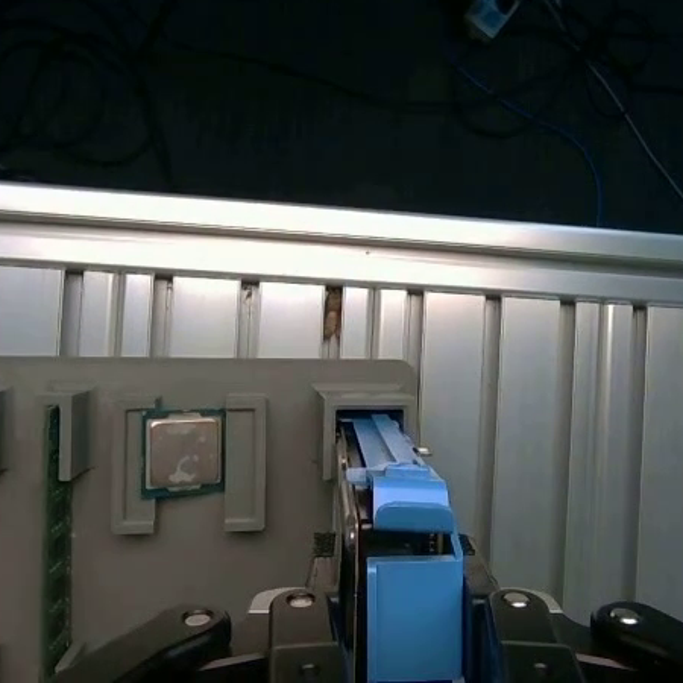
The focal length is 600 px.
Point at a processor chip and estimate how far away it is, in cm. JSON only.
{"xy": [181, 440], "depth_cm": 26.3}
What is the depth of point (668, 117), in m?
1.234
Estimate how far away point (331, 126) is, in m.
1.140
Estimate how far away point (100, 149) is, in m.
1.084
